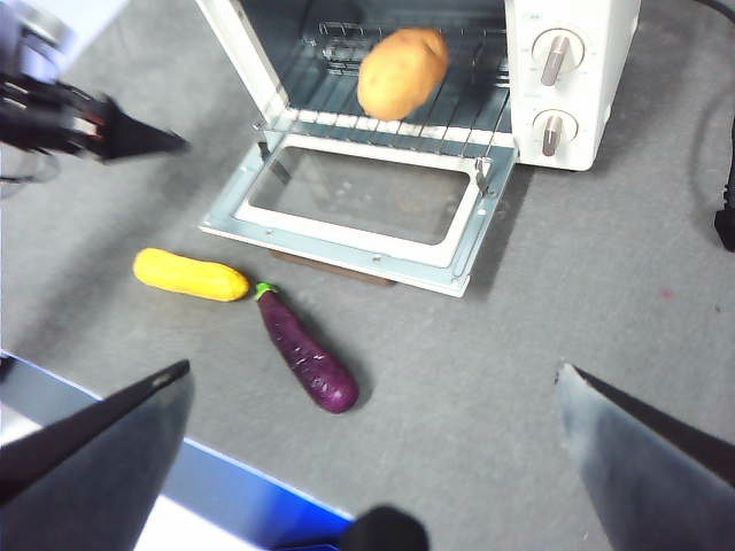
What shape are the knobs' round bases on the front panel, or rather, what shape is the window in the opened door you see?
Rectangular with rounded corners
Distance from the orange-brown potato at (402, 74) to the purple aubergine at (304, 351)?
~0.250m.
Judging by depth only, is the cream-white oven at (592, 115) nearer to the viewer than the yellow corn cob at (190, 277)? (Y/N)
Y.
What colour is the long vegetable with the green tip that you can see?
It is a deep, shiny purple.
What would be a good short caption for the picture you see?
A potato sits on the rack of an open toaster oven, with two more vegetables lying on the grey surface in front.
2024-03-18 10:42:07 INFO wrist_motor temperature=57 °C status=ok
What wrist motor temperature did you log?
57 °C
